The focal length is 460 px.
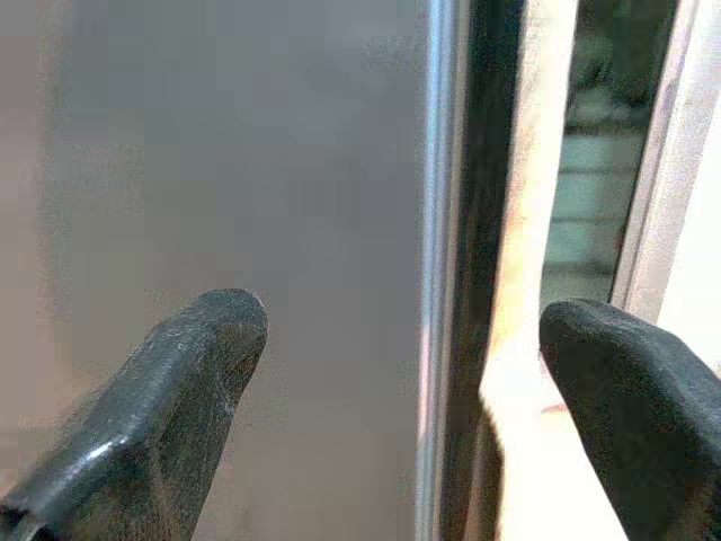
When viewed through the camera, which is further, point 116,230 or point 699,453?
point 116,230

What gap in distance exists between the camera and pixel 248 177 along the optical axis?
0.468ft

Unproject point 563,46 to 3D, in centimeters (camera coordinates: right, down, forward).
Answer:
(6.0, -6.9, 13.7)

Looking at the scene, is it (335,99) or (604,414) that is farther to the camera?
(335,99)

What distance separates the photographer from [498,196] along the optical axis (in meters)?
0.15

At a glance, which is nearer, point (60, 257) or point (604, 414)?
point (604, 414)

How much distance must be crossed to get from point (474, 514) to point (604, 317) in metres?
0.16

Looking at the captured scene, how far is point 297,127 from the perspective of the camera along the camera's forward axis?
136 mm

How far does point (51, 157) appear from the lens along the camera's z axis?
13.9cm

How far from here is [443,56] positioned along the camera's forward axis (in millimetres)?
128

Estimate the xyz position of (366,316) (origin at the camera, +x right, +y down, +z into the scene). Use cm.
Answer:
(0.1, 1.5, 16.5)

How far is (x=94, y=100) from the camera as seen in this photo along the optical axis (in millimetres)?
131

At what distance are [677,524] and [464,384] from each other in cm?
11.5

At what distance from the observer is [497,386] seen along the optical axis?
177 mm

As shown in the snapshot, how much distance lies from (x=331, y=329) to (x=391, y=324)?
2.2 centimetres

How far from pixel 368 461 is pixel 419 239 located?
3.98 inches

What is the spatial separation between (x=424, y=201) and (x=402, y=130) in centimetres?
2.3

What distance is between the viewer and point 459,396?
0.18 meters

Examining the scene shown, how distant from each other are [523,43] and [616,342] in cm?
9.4

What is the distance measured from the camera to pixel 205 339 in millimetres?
73

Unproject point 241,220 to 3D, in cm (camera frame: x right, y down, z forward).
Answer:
(-4.0, -1.8, 14.9)
